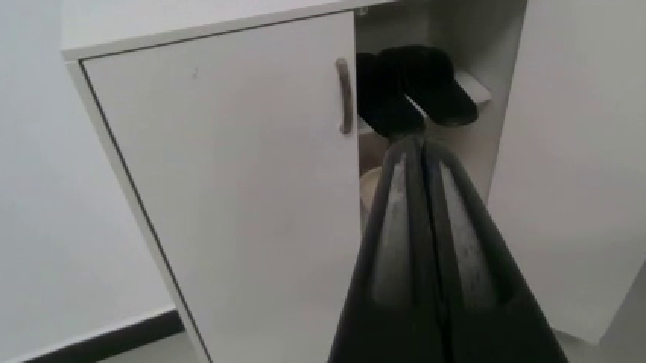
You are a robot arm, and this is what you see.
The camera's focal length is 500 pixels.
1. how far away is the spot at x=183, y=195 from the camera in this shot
22.9 inches
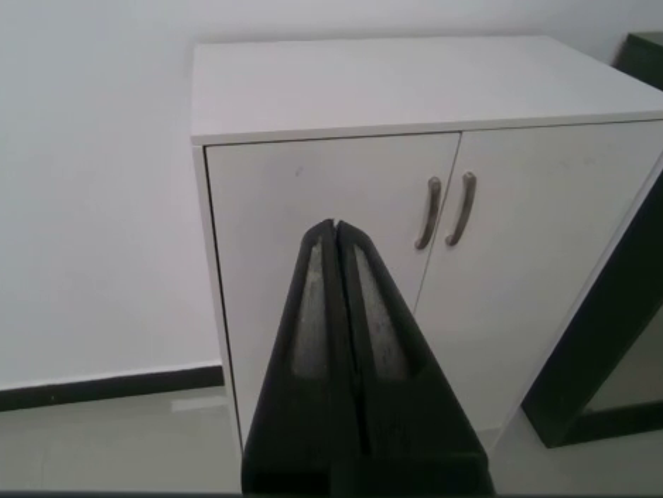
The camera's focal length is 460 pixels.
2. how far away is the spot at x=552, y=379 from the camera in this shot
42.3 inches
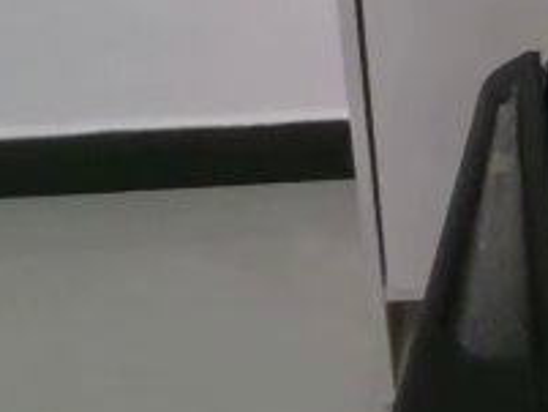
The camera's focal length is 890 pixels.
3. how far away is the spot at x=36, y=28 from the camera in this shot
34.9 inches
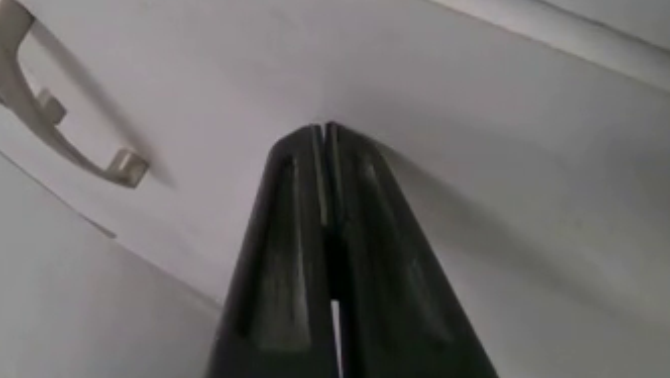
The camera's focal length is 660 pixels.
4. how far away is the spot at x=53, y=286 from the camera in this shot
38.0 inches
